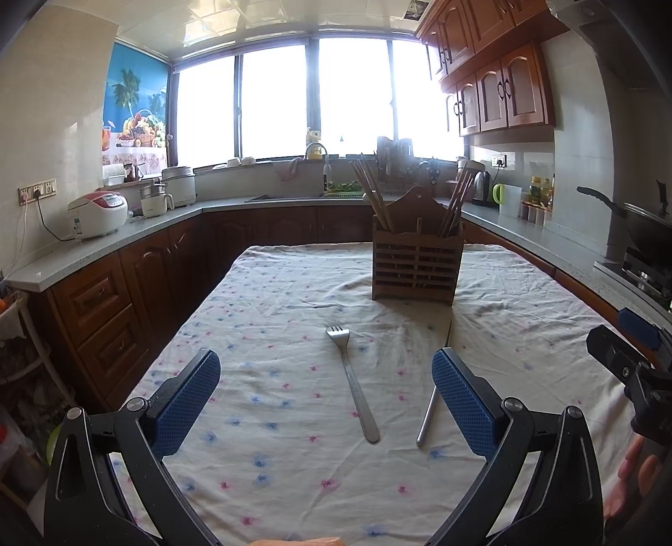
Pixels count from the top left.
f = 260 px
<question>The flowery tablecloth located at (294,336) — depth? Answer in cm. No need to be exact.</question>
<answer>34</answer>
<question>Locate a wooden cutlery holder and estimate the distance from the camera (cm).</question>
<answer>(416,269), 40 centimetres</answer>
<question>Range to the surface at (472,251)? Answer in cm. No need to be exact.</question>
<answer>66</answer>
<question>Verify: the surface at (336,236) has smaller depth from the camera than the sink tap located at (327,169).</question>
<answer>yes</answer>
